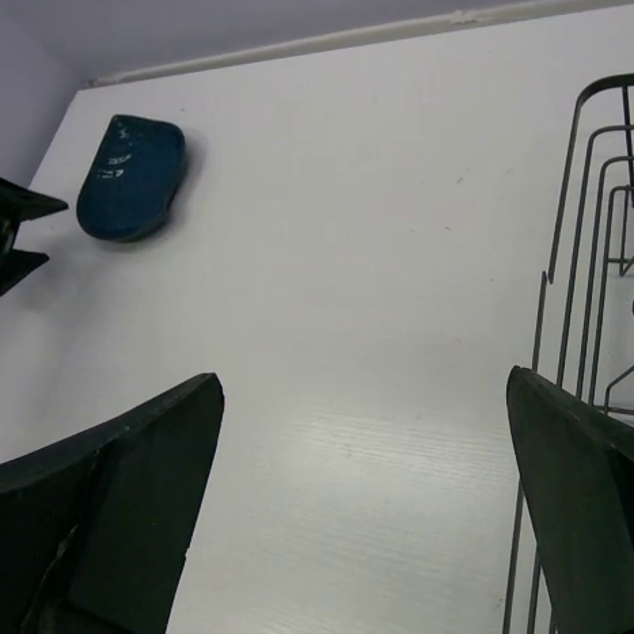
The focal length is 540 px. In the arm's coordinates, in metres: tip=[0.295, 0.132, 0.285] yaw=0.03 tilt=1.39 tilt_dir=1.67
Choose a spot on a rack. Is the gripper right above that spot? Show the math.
Rack: pixel (617, 232)
Going straight down, the gripper lands at: (519, 510)
Gap right in the picture ~ 0.102 m
Gap up in the picture ~ 0.195 m
Picture right, in the arm's axes = (cos(yaw), sin(yaw)) = (cos(0.03), sin(0.03)) = (1.000, 0.030)
Picture up, in the arm's axes = (-sin(yaw), cos(yaw)) = (-0.030, 1.000)
Move = gap right * picture right + gap up * picture up = 0.102 * (1.000, 0.030) + 0.195 * (-0.030, 1.000) = (0.096, 0.198) m
New position = tip + move = (0.295, 0.132) + (0.096, 0.198) = (0.391, 0.330) m
Distance to move = sqrt(0.096**2 + 0.198**2) = 0.220 m
Lined up (within 0.02 m)? 0.220 >= 0.02, so no
